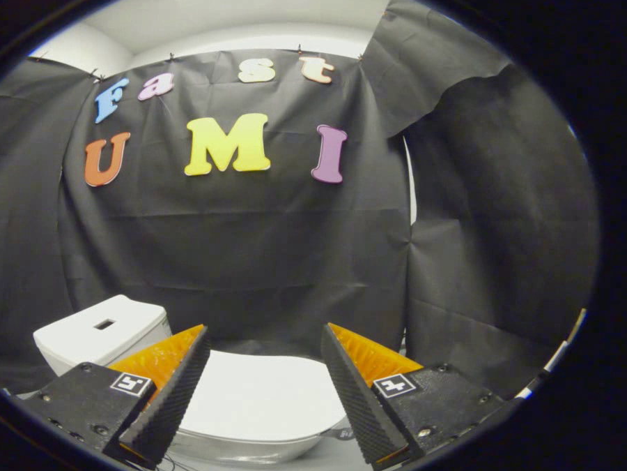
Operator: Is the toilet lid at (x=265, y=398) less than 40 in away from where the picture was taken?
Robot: Yes
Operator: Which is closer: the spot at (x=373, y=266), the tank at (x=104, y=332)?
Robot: The tank at (x=104, y=332)
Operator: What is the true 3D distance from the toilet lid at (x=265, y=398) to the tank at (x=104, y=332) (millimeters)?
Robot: 417 mm
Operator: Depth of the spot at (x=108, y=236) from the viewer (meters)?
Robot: 0.791 m
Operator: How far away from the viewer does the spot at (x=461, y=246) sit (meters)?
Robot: 0.730 m
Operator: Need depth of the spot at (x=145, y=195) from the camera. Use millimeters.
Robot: 824 mm
